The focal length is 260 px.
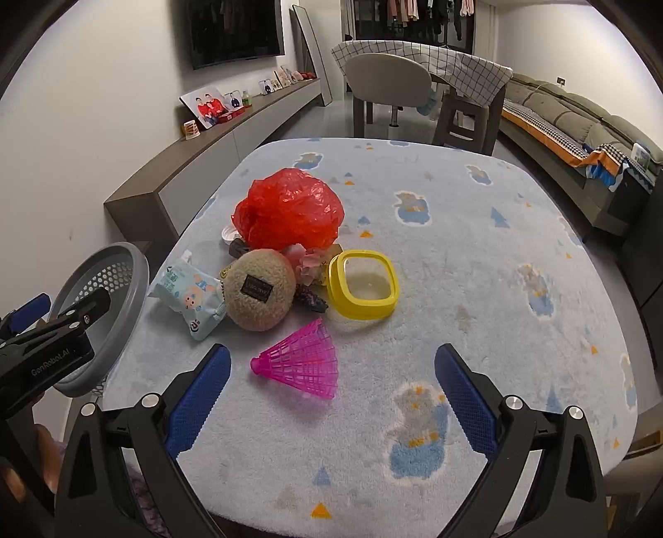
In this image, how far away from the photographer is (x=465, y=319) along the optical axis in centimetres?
23.3

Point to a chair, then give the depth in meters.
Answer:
(398, 87), 0.750 meters

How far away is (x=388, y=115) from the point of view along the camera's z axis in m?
2.23

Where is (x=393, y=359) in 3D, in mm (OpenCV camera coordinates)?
(53, 68, 213)

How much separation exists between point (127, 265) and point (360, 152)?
50.3cm

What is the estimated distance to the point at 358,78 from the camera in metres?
0.79

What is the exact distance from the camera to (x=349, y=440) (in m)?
0.17

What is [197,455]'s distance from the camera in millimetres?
157

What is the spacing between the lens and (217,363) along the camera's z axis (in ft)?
0.32

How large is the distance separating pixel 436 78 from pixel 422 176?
75.8 cm

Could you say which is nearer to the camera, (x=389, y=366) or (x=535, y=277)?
(x=389, y=366)

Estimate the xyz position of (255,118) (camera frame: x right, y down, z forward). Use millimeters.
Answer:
(-408, -866, 1099)

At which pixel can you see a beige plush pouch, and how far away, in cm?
[259,292], 20.9 cm

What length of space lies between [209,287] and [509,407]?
0.25 meters

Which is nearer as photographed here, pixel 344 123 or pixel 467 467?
pixel 467 467

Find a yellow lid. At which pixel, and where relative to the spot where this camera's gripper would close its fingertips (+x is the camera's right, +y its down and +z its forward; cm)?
[363,286], offset (3.0, -3.3, 13.6)

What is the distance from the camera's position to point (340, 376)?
20.6cm

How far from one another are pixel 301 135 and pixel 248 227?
1947 millimetres

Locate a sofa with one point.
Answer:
[580,133]

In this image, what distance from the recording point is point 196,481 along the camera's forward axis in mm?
141

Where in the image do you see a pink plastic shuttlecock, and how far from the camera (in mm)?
(303, 360), 206 mm

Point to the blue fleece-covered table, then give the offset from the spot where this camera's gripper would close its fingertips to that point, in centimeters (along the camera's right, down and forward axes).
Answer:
(456, 248), offset (15.6, -8.0, 16.7)

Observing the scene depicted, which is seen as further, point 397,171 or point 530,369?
point 397,171
